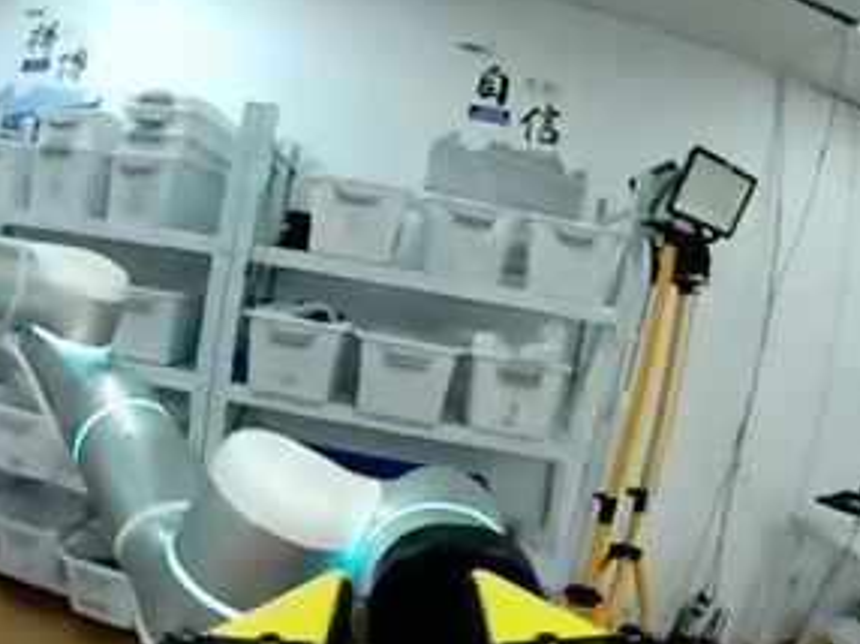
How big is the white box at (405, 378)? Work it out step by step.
Actual size ~ 25.7 cm
Edges: (359, 370), (450, 386)
Apparent size = sqrt((450 - 359)**2 + (386 - 370)**2) = 92 px
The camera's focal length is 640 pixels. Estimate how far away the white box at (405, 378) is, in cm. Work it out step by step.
Depth = focal length * actual size / apparent size = 640 * 25.7 / 92 = 178.8 cm
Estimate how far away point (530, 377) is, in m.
1.76
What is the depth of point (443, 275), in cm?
184.7
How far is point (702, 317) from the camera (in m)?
2.36
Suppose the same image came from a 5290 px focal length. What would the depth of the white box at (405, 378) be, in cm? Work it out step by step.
Depth = focal length * actual size / apparent size = 5290 * 25.7 / 92 = 1477.8 cm
